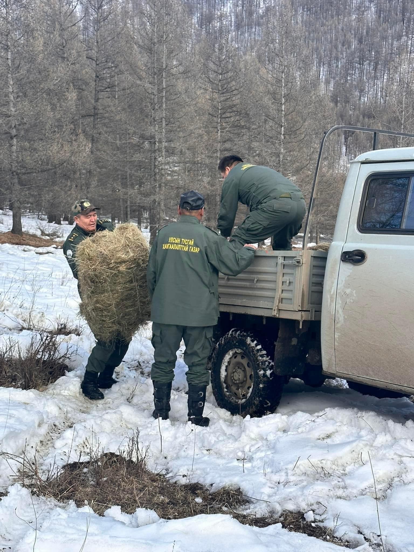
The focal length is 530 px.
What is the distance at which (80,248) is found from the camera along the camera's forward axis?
16.8 feet

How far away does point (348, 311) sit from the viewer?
4.15m

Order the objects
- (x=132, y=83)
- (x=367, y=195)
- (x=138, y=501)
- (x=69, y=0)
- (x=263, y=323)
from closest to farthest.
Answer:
(x=138, y=501) < (x=367, y=195) < (x=263, y=323) < (x=132, y=83) < (x=69, y=0)

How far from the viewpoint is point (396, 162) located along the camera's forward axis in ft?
13.4

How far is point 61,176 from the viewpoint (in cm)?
2675

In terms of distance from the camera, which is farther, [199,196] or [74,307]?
[74,307]

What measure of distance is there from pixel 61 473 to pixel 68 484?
0.12 m

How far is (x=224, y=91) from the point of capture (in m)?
30.0

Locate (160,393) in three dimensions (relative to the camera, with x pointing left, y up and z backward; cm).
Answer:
(42, -107, -486)

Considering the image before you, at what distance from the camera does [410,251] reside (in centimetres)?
379

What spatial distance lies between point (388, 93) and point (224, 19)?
11.0 meters

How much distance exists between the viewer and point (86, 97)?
3441 centimetres

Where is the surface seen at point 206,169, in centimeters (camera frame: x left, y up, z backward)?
(5, 592, -2986)

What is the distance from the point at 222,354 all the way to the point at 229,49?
2752 centimetres

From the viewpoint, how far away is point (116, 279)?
5.06 m

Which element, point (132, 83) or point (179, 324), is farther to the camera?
point (132, 83)

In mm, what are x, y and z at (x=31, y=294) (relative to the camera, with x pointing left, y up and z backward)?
(3062, -322, -9336)

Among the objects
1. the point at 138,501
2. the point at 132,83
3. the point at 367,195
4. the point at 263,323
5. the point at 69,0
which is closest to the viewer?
the point at 138,501

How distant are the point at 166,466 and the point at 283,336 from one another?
1511 mm

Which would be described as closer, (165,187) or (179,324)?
(179,324)

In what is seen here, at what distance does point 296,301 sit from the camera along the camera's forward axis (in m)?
4.32

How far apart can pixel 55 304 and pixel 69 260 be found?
3534 millimetres

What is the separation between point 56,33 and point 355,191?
3153 centimetres
